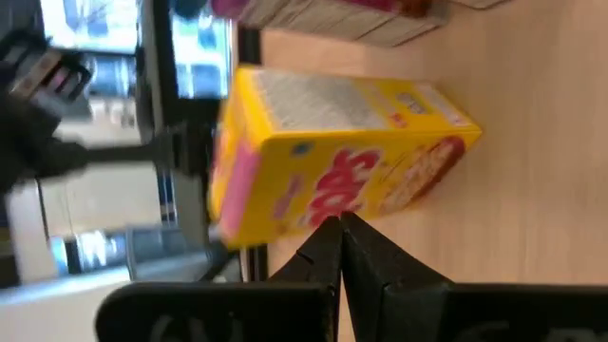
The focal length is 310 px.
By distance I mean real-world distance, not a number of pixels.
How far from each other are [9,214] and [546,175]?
367.4cm

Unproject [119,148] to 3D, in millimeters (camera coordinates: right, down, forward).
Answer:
(-305, -36, 487)

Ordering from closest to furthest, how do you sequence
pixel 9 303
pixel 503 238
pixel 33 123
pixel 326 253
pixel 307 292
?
pixel 307 292 → pixel 326 253 → pixel 503 238 → pixel 33 123 → pixel 9 303

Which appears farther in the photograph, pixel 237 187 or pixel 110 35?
pixel 110 35

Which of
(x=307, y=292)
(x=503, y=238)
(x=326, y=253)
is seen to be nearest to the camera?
(x=307, y=292)

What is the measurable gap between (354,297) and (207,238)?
2.703 feet

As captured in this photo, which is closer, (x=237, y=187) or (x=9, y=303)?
(x=237, y=187)

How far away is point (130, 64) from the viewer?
1.231 meters

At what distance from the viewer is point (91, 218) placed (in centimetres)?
271.2

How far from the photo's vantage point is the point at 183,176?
499mm

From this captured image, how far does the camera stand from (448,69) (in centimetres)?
17.6

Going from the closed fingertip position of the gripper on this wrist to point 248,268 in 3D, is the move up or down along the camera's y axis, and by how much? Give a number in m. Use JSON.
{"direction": "down", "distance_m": 0.185}

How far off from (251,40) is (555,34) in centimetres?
48.4

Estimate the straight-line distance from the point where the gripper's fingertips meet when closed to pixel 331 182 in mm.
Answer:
36

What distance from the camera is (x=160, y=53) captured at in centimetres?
84.4

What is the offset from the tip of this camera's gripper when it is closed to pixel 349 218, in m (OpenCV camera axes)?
(0.001, -0.004, -0.013)

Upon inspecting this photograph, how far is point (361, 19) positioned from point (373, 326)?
152 millimetres

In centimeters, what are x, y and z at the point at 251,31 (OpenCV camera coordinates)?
(-10.3, -24.1, 53.1)

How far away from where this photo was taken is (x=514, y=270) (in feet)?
0.504

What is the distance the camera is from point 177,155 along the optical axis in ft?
1.611

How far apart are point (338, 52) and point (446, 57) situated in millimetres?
176

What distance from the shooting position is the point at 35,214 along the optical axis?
2.691m

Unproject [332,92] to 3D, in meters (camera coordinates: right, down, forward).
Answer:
(0.010, -0.036, 0.141)

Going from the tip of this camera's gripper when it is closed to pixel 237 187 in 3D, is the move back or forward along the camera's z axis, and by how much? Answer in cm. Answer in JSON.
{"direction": "forward", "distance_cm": 2.1}

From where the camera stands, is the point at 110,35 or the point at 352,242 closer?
the point at 352,242

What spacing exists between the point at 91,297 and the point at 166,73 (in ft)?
9.624

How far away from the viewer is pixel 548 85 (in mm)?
134
